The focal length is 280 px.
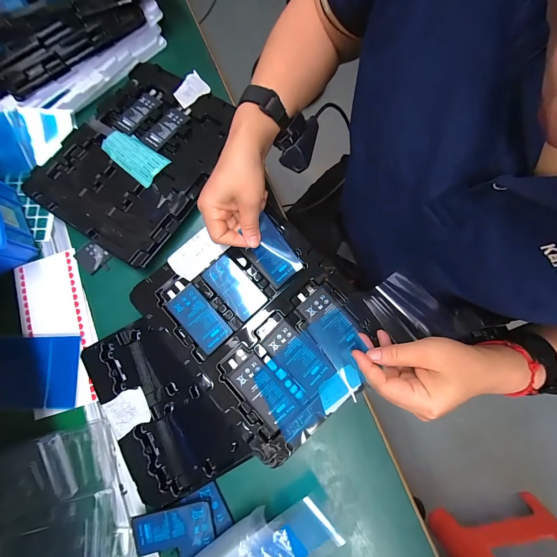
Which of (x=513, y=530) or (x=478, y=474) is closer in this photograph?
(x=513, y=530)

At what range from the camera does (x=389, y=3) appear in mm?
207

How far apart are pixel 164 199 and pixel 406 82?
312 millimetres

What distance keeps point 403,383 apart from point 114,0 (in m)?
0.593

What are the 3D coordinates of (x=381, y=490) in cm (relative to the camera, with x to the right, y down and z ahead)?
(12.0, 24.6, 32.3)

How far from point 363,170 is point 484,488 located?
128.9cm

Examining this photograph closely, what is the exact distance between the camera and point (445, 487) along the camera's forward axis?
1.027m

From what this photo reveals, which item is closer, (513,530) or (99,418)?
(99,418)

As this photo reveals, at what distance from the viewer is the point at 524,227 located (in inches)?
7.90

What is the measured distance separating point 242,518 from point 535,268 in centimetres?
39.0

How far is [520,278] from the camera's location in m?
0.222

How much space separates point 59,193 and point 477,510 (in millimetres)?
1453

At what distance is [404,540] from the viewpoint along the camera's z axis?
31.6cm

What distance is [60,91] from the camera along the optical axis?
0.407 metres

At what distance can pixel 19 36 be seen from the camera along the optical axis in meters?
0.377

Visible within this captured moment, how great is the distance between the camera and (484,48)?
0.174m

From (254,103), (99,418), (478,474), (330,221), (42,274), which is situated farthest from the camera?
(478,474)

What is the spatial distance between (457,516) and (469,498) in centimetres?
8.5

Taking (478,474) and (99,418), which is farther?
(478,474)

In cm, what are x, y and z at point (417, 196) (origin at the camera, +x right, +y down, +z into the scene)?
(12.6, -7.5, 25.5)

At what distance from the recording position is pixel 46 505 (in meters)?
0.315

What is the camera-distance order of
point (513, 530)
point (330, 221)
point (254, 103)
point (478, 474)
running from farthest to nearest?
point (478, 474)
point (513, 530)
point (330, 221)
point (254, 103)

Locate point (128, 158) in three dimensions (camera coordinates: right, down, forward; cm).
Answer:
(-21.3, -17.0, 39.6)
